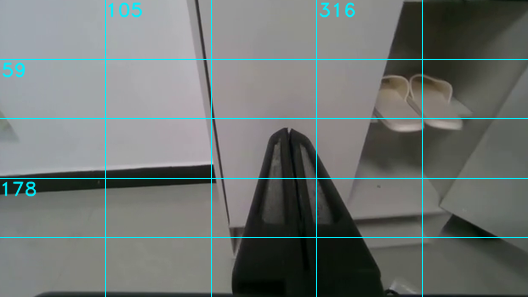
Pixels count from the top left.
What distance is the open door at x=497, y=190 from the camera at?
Depth: 49.4 cm.

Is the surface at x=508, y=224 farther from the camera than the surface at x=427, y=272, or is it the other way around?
The surface at x=427, y=272, by depth.

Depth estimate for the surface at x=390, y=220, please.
Estimated at 71.1 cm.

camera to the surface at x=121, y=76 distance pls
Roughly 62.3 cm from the viewpoint.

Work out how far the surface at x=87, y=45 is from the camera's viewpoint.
Looks like 57.8 cm.

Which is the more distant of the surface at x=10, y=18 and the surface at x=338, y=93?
The surface at x=10, y=18 is further away.

